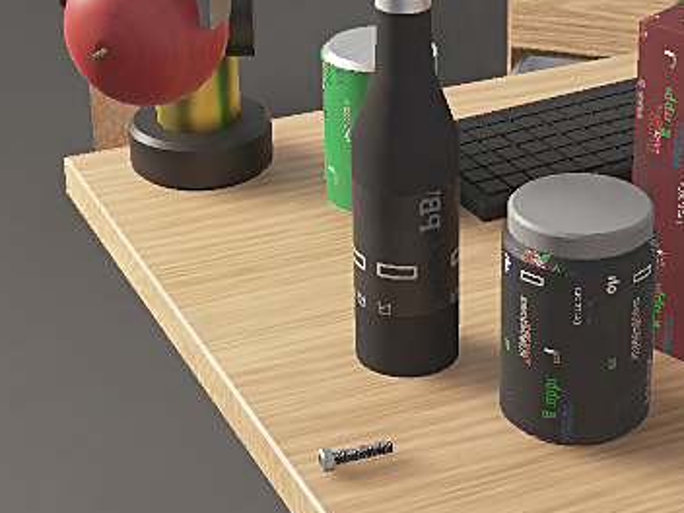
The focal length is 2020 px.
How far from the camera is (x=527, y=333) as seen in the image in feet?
3.46

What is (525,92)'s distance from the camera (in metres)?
1.51

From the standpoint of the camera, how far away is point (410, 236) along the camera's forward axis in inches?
43.53

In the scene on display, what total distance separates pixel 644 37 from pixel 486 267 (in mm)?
226

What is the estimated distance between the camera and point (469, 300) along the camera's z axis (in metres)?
1.23

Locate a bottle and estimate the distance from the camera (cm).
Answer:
(405,191), 109.3 cm

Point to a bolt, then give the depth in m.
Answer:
(352, 453), 1.066 m

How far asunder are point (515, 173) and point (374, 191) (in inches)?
10.39

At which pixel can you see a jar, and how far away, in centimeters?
(578, 307), 103.4 centimeters

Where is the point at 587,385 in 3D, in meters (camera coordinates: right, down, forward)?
(0.129, 0.068, 1.055)

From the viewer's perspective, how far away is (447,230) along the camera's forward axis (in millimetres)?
1116

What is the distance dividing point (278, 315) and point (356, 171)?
0.14 metres

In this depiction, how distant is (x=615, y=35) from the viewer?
2.75m

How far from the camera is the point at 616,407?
1.07m

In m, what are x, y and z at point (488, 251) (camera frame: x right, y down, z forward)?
(0.093, -0.003, 1.282)

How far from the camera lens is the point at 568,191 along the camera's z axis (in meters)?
1.06
